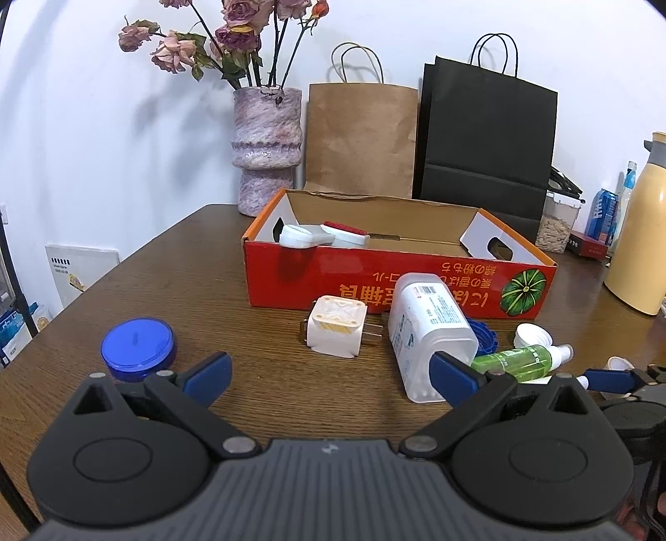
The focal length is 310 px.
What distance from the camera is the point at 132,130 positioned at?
1.951ft

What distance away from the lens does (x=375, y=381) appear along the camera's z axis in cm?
22.3

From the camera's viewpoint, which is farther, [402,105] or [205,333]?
[402,105]

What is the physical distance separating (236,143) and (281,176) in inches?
4.04

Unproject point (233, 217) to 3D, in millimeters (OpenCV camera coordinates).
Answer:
(-182, -111, 552)

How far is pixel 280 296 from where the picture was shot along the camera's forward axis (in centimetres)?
29.2

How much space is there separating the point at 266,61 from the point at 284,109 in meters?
0.17

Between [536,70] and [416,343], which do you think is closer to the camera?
[416,343]

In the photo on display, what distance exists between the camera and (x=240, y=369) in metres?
0.22

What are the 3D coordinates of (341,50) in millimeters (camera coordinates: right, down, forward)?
(18, -448, 494)

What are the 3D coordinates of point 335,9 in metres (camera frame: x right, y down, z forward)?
(0.007, -0.539, 0.453)

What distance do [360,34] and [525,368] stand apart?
0.62m

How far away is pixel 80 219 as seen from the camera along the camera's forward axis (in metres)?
0.72

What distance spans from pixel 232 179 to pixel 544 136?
0.65m

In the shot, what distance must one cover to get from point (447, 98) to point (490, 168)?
0.14 m

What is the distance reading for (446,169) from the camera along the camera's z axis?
48.5 cm

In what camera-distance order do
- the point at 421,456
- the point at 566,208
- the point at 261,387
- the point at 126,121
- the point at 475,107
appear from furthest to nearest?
the point at 126,121 → the point at 566,208 → the point at 475,107 → the point at 261,387 → the point at 421,456

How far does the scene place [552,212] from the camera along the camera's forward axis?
49.6cm

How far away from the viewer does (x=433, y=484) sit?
1.81 inches

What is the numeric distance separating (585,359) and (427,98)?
47.1 cm

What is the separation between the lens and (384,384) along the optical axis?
0.22 m

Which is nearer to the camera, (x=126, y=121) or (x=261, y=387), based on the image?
(x=261, y=387)

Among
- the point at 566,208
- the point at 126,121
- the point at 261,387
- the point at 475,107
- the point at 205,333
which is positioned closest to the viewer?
the point at 261,387
